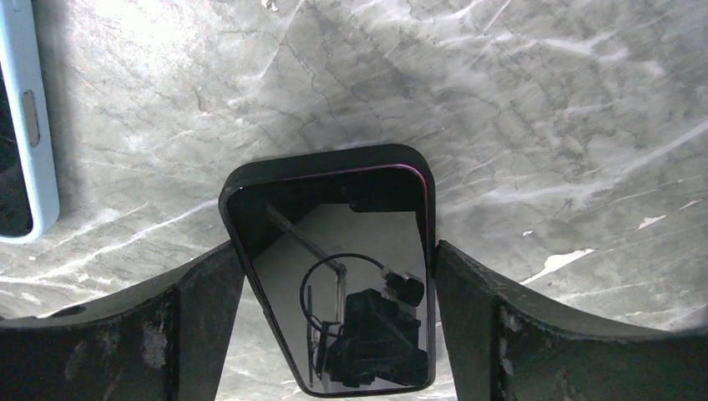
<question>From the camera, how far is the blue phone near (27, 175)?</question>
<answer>11.4 cm</answer>
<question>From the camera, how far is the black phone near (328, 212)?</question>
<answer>12.4 cm</answer>
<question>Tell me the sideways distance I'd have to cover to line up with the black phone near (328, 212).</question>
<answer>0.2 cm left</answer>
